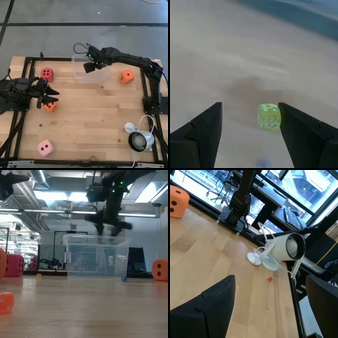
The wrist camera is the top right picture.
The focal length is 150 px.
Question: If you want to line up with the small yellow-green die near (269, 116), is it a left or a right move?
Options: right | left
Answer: right

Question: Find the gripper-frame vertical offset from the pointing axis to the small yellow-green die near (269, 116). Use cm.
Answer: 0.3 cm down

